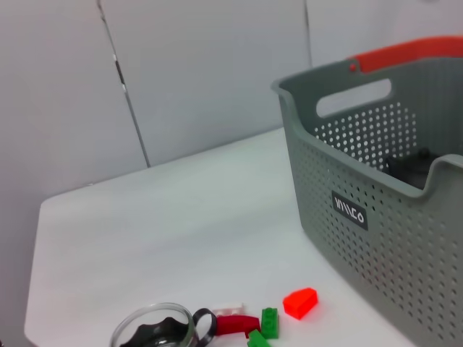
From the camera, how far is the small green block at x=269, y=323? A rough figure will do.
44 centimeters

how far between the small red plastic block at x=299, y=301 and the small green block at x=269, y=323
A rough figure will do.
4 centimeters

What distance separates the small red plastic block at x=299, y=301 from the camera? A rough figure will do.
45 centimeters

